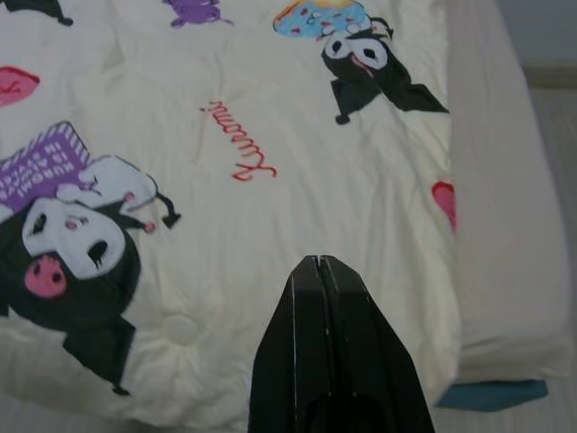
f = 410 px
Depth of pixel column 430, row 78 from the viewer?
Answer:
about 56.8 centimetres
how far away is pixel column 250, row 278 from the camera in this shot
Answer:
about 38.2 centimetres
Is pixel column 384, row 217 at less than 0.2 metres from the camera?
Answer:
no
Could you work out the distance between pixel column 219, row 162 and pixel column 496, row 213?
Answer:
about 32.2 centimetres
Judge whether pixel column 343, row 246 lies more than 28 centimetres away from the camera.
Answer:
yes
